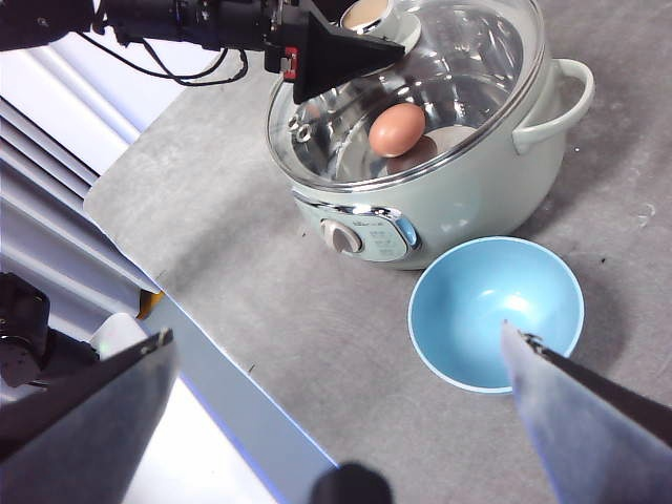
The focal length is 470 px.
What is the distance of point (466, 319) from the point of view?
38.6 cm

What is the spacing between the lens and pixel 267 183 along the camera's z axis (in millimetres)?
618

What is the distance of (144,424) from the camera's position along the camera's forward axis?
0.110m

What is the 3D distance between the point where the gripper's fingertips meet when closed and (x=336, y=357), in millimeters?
309

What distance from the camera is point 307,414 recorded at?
41.6cm

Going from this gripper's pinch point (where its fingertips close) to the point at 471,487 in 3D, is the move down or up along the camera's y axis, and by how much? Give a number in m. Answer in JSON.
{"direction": "down", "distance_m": 0.140}

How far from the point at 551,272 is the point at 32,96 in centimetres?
139.3

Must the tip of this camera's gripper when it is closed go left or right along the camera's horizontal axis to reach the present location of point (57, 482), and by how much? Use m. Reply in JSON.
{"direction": "left", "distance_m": 0.050}

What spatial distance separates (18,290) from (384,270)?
1.170 feet

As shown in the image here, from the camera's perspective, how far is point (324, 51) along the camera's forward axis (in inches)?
14.09

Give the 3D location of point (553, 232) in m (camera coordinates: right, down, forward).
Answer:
(0.178, -0.015, 0.405)

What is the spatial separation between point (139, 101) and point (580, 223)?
1.363 metres

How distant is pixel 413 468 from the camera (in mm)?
355

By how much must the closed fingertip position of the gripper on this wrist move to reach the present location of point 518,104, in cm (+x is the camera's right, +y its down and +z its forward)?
(11.8, -12.5, 18.8)

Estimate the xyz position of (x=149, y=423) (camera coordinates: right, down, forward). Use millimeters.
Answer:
(-46, 41, 113)

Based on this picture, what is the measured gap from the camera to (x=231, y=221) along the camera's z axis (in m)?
0.608

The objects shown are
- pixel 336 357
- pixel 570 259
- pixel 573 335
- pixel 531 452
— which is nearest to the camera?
pixel 573 335

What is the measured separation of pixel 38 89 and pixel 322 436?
1.291 m

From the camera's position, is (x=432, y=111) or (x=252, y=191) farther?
(x=252, y=191)

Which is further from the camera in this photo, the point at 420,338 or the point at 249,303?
the point at 249,303

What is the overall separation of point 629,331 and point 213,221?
481mm

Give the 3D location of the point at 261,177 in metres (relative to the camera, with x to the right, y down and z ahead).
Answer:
(-0.110, -0.096, 0.628)

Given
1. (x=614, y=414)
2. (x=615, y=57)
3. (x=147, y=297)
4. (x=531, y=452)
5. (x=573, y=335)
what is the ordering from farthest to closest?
(x=147, y=297) → (x=615, y=57) → (x=531, y=452) → (x=573, y=335) → (x=614, y=414)

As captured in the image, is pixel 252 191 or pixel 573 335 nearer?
pixel 573 335

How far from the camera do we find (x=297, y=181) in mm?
386

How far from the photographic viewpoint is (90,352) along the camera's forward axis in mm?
583

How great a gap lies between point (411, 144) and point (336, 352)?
0.679ft
